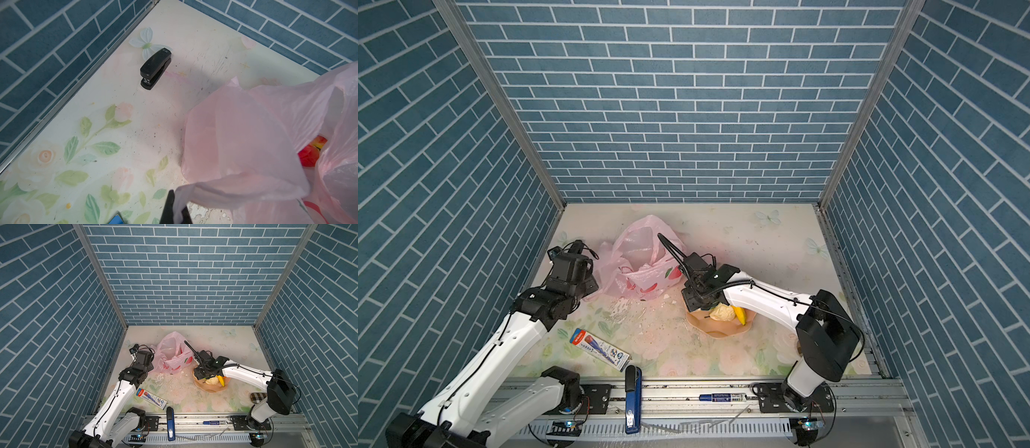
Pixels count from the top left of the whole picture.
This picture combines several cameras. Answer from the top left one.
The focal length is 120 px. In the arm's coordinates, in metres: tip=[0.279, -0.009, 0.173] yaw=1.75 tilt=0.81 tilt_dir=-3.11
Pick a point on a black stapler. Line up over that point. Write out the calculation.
Black stapler: at (155, 68)
Going straight down, the gripper lands at: (173, 195)
Offset right in the picture ≈ -0.020 m
Offset up in the picture ≈ 0.218 m
Picture right, in the arm's axes = (cos(yaw), sin(yaw)) = (cos(1.75), sin(1.75)) = (-0.178, 0.984)
Picture up, in the arm's axes = (-sin(yaw), cos(yaw)) = (-0.984, -0.178)
Move = offset right * picture right + offset up * picture up = -0.020 * (-0.178, 0.984) + 0.218 * (-0.984, -0.178) = (-0.211, -0.058) m
Goal = tip + move = (0.279, -0.009) + (-0.211, -0.058) = (0.068, -0.067) m
Distance to move = sqrt((-0.211)^2 + (-0.058)^2) = 0.219 m
Lined up before the move (within 0.02 m)? 0.219 >= 0.02, so no
